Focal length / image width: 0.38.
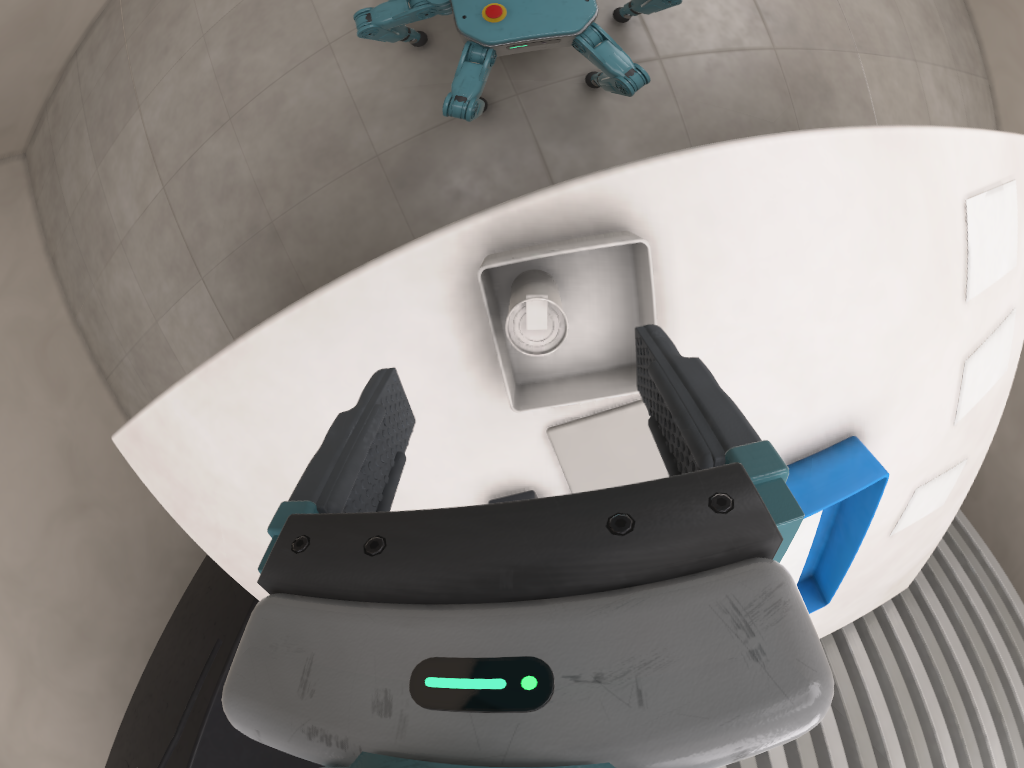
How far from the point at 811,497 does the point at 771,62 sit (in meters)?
1.164

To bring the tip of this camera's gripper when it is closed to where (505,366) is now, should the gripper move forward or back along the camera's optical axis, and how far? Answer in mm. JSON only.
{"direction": "forward", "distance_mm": 168}

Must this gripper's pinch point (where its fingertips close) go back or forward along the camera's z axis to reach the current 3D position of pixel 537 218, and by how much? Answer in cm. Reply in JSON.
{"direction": "forward", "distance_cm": 14.4}

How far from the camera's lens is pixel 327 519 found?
7.0cm

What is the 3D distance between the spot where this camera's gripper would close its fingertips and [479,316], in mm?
200

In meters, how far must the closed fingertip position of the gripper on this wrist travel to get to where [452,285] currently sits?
0.201

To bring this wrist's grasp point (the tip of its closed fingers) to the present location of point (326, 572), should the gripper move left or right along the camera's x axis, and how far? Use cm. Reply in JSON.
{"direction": "left", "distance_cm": 3.6}

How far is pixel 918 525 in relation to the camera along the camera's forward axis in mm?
537

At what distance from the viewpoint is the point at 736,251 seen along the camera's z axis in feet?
0.979

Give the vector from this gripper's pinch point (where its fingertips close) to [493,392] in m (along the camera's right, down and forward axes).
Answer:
(-0.021, 0.011, 0.227)

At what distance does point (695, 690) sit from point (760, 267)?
37.5 cm

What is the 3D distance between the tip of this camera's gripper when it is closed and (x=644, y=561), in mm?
108

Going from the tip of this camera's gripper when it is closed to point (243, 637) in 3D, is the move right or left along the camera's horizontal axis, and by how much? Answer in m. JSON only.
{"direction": "left", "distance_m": 0.050}

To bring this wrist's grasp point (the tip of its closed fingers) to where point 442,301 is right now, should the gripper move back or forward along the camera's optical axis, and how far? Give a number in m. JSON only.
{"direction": "forward", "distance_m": 0.182}

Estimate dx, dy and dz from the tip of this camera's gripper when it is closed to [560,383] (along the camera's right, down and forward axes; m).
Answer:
(0.043, 0.002, 0.202)

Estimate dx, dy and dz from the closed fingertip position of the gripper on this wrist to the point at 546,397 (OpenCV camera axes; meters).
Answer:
(0.028, 0.015, 0.186)

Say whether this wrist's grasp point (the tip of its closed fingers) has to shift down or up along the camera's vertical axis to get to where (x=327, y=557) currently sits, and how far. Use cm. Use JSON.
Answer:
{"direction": "down", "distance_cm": 3.5}

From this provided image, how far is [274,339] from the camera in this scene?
0.358 metres

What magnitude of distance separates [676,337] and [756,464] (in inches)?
11.78

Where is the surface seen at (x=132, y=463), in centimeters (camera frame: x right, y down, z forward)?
(-75.9, 15.9, 49.5)
